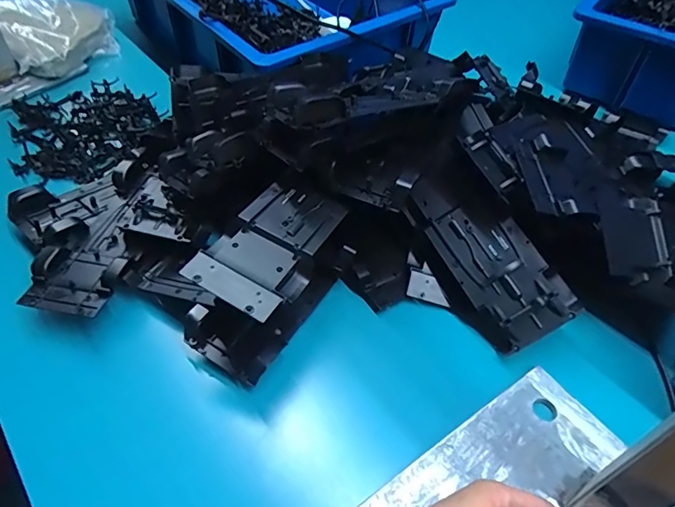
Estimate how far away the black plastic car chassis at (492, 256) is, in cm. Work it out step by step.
Endpoints: (417, 182), (543, 336)
Physical size ≈ 17.4 cm
Size in the image = √((543 − 417)² + (336 − 182)²) = 199 px
Focal length ≈ 480 px
Distance = focal length × physical size ÷ size in the image = 480 × 17.4 ÷ 199 = 42.0 cm
